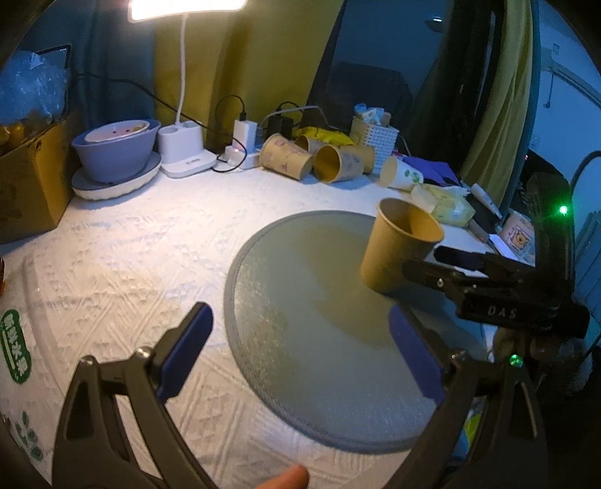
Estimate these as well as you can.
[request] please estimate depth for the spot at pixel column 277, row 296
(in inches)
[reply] 8.0 inches.
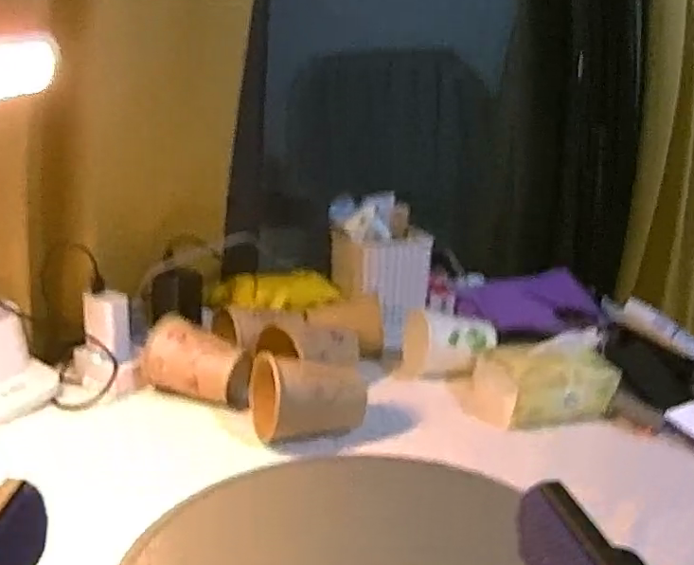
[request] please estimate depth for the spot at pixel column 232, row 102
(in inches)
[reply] 22.9 inches.
